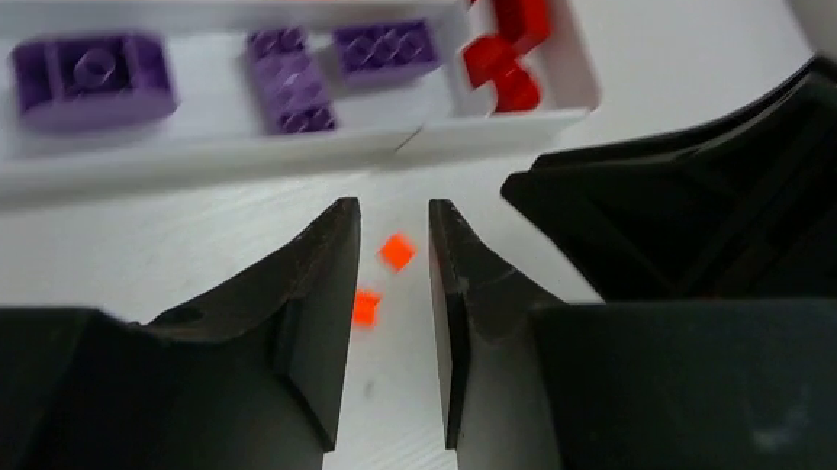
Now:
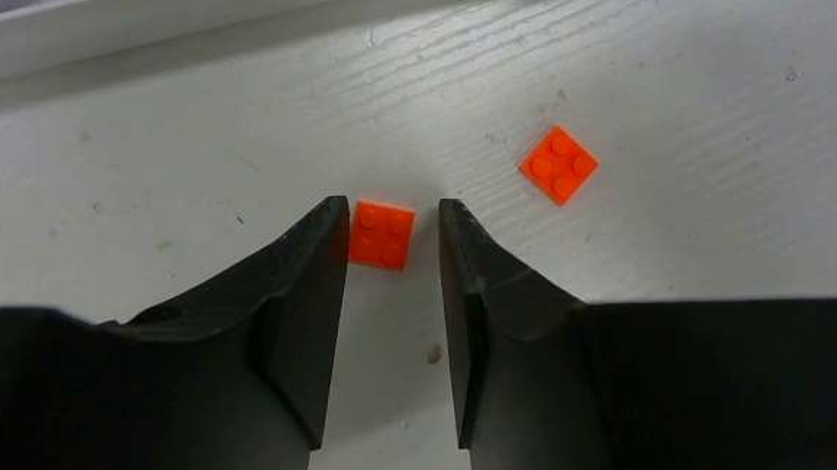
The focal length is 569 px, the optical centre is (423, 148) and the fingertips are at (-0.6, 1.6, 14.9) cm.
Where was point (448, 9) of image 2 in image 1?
[345, 171]
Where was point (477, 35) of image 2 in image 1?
[358, 185]
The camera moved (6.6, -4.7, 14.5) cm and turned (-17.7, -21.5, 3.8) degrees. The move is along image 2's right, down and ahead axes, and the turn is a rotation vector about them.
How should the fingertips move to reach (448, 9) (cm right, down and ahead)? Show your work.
In image 1: (345, 171)
Lens distortion: small
Without the rotation = (345, 171) rotated by (17.7, 21.5, -3.8) degrees = (560, -14)
Shift in x = 560 - 448 = 112 px
Pixels from centre = 560 - 423 = 137 px
Depth = (focal length * move right - pixels from centre * move ahead) / shift = (569 * 6.6 - 137 * 14.5) / 112 = (3755.4 - 1986.5) / 112 = 1768.9 / 112 = 15.8 cm
Right of the camera = (x - centre x) * depth / focal length = (448 - 423) * 15.8 / 569 = 0.7 cm
Down from the camera = (y - centre y) * depth / focal length = (9 - 148) * 15.8 / 569 = -3.9 cm
From the fingertips = (right, down, depth) - fingertips = (0.7, -3.9, 15.8) - (-0.6, 1.6, 14.9) = (1.3, -5.5, 0.9) cm
Between the fingers? no
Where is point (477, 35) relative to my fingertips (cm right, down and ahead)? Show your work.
In image 1: (358, 185)
Lens distortion: small
Without the rotation = (358, 185) rotated by (17.7, 21.5, -3.8) degrees = (575, 0)
Shift in x = 575 - 477 = 98 px
Pixels from centre = 575 - 423 = 152 px
Depth = (focal length * move right - pixels from centre * move ahead) / shift = (569 * 6.6 - 152 * 14.5) / 98 = (3755.4 - 2204) / 98 = 1551.4 / 98 = 15.8 cm
Right of the camera = (x - centre x) * depth / focal length = (477 - 423) * 15.8 / 569 = 1.5 cm
Down from the camera = (y - centre y) * depth / focal length = (35 - 148) * 15.8 / 569 = -3.1 cm
From the fingertips = (right, down, depth) - fingertips = (1.5, -3.1, 15.8) - (-0.6, 1.6, 14.9) = (2.1, -4.7, 0.9) cm
Between the fingers? no
